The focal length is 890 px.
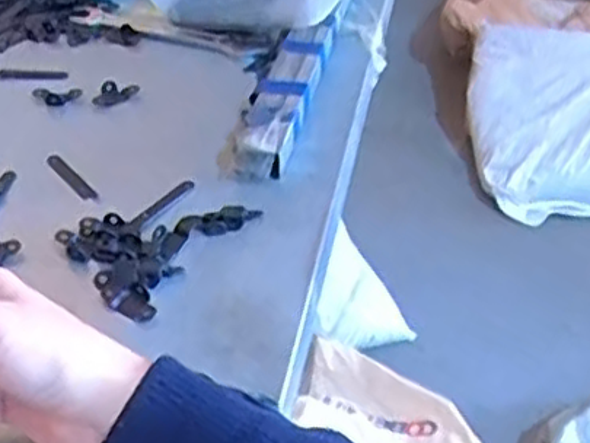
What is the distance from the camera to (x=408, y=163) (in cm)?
196.7

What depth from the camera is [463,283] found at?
1706 mm

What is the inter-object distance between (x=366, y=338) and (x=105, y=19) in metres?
0.926

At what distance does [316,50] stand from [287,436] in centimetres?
34.8

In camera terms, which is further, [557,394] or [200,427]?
[557,394]

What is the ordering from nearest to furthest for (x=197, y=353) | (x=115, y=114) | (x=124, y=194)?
(x=197, y=353)
(x=124, y=194)
(x=115, y=114)

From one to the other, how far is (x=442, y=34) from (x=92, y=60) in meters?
1.649

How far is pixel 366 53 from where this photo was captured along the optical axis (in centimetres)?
67.0

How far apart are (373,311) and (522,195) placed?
0.500 meters

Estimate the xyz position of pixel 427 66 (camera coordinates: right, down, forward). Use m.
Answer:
(0.323, -0.378, 2.178)

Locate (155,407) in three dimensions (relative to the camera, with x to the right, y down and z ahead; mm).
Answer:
(-54, 71, 342)

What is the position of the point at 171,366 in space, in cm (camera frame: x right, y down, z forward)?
(-4.9, 5.8, 35.6)

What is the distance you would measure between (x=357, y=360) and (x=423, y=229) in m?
0.471

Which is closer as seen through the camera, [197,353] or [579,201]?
[197,353]

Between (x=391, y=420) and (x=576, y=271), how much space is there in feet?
1.930

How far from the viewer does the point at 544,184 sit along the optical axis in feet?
6.000

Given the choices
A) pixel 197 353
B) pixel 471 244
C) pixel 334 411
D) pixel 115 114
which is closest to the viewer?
pixel 197 353

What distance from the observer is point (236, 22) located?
0.672m

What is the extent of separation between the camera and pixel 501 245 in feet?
5.931

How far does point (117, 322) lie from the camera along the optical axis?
0.457 meters

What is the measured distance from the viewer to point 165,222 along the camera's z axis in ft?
1.657

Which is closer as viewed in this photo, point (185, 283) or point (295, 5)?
point (185, 283)

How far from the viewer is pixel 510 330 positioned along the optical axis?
1.667m
